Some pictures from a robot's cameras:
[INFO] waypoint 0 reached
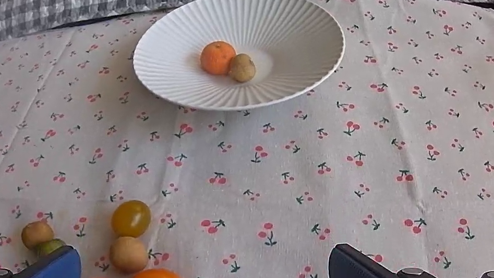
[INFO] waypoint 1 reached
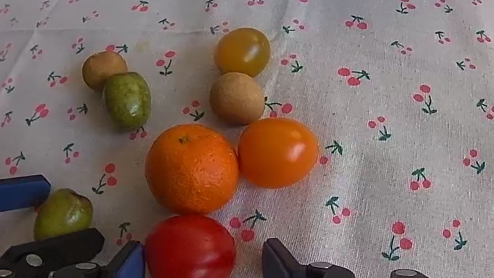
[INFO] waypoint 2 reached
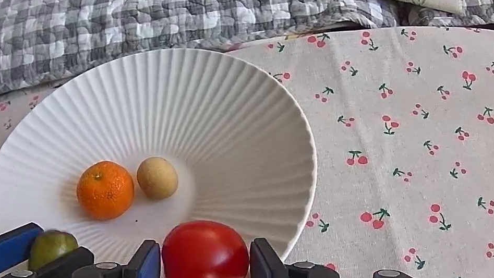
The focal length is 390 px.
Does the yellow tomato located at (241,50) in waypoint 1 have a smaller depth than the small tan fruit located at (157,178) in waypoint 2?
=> Yes
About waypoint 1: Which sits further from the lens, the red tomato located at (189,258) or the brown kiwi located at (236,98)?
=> The brown kiwi
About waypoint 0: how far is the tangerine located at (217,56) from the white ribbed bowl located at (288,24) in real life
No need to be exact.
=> 0.10m
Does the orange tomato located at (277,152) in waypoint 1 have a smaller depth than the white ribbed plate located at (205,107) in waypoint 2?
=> Yes
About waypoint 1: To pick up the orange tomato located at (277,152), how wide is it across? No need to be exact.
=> 0.04m
